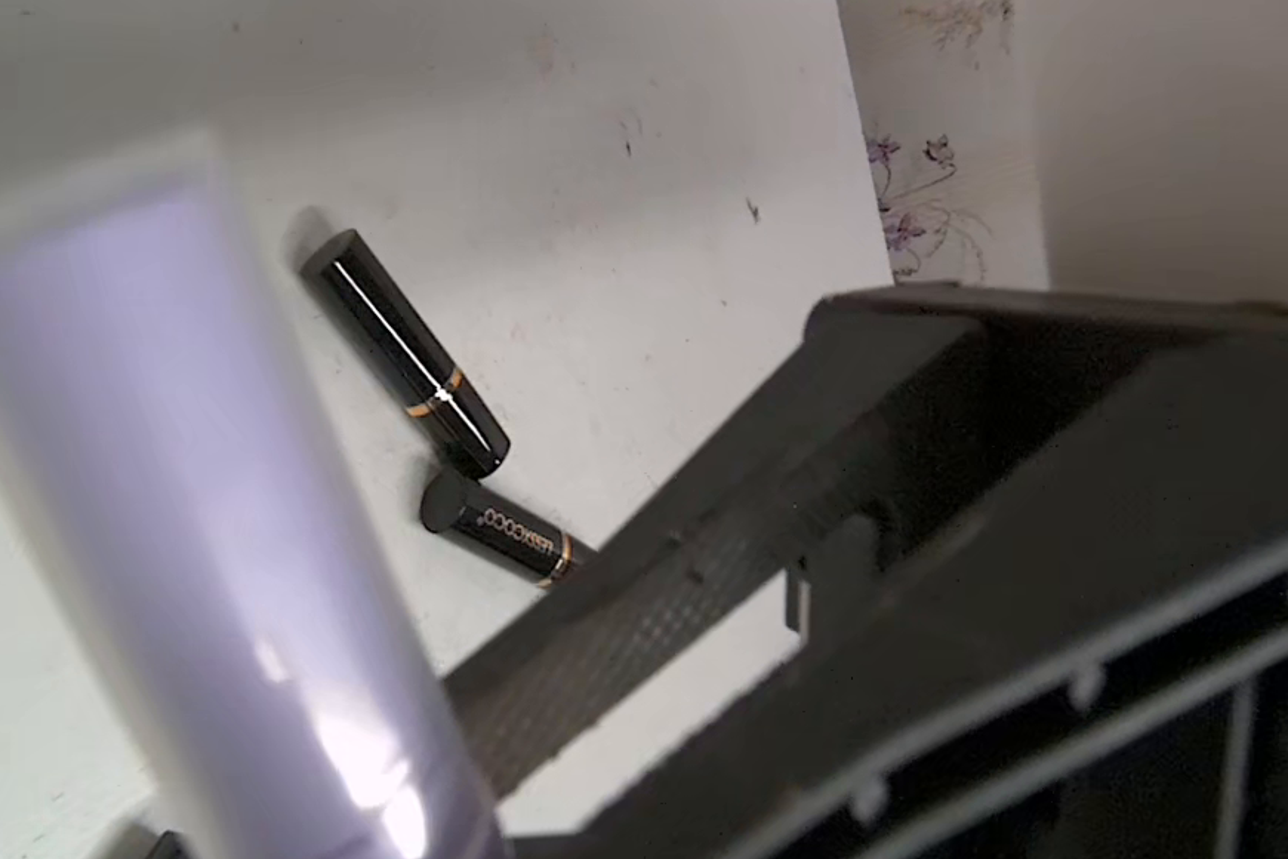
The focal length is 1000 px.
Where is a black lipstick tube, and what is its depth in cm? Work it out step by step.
Pixel: (364, 298)
Opposite edges: (321, 245), (495, 469)
Apparent span = sqrt((495 - 321)^2 + (469 - 245)^2) = 284 px
Physical span ≈ 8.0 cm
Distance = focal length * physical span / apparent span = 1000 * 8.0 / 284 = 28.2 cm
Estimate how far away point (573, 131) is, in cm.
38.4
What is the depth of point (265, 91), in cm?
27.4
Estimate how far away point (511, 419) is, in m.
0.342
